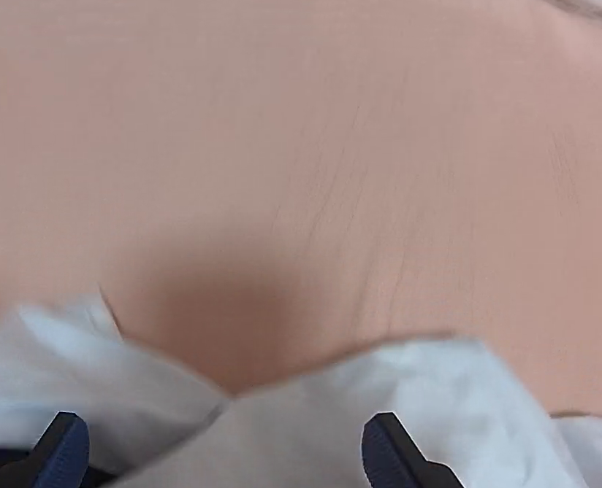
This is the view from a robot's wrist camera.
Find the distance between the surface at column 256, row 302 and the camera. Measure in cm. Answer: Roughly 20.0 centimeters from the viewpoint.
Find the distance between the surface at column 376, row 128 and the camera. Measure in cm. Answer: Roughly 24.7 centimeters from the viewpoint.
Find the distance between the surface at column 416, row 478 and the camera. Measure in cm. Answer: Roughly 8.4 centimeters from the viewpoint.
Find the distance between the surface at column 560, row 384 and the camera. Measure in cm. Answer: Roughly 19.2 centimeters from the viewpoint.
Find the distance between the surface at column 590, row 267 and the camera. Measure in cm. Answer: Roughly 22.2 centimeters from the viewpoint.
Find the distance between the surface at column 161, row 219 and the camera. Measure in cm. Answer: Roughly 21.5 centimeters from the viewpoint.
